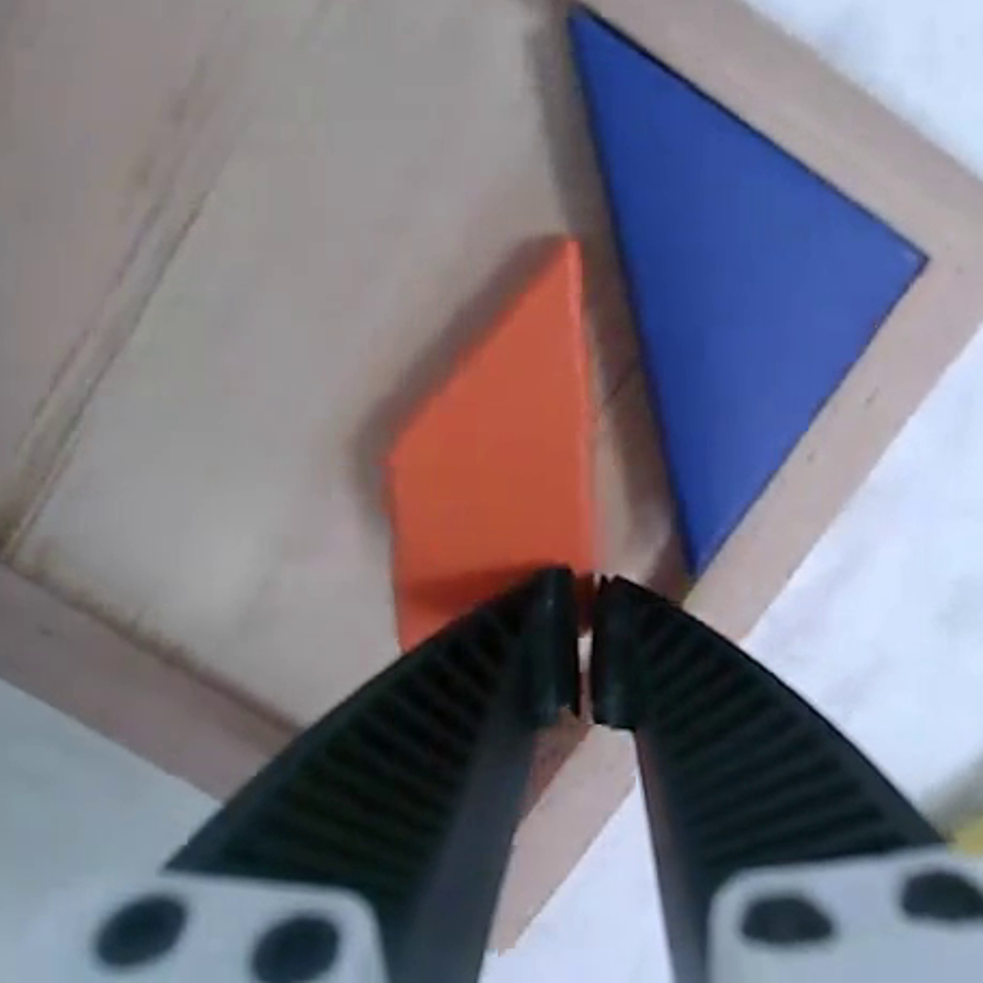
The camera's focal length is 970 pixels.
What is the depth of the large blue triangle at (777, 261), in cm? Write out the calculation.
Real span ≈ 3.3 cm
Opposite edges: (628, 295), (899, 235)
Span in pixels = √((899 − 628)² + (295 − 235)²) = 278 px
Distance from the camera = focal length × real span ÷ span in pixels = 970 × 3.3 ÷ 278 = 11.5 cm
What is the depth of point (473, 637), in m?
0.112
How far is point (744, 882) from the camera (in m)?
0.077
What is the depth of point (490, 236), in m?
0.118
